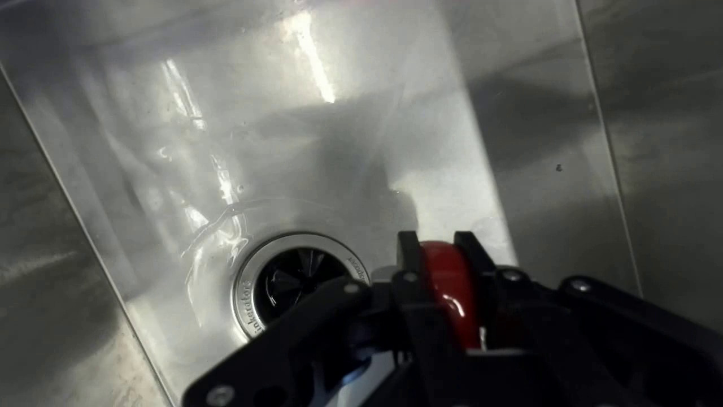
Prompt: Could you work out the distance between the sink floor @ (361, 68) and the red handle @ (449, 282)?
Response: 23.1 cm

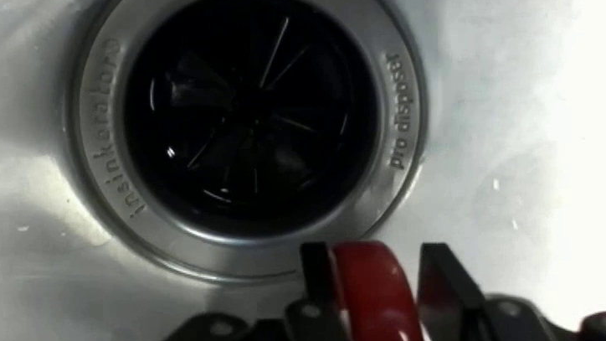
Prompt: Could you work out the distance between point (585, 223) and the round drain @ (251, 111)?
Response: 12.9 cm

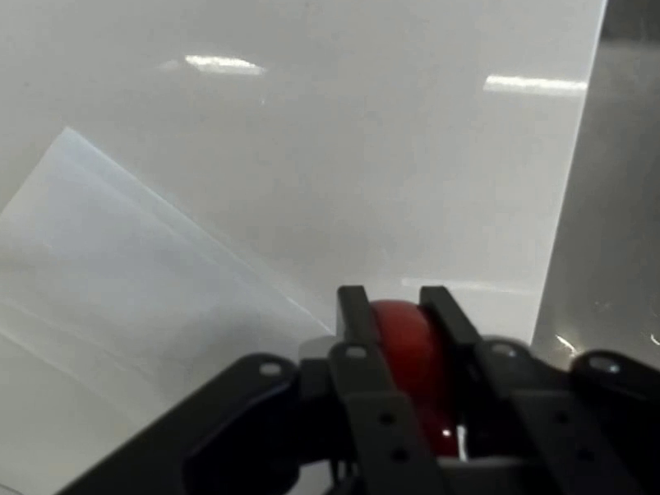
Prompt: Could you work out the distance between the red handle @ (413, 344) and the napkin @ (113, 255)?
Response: 11.9 cm

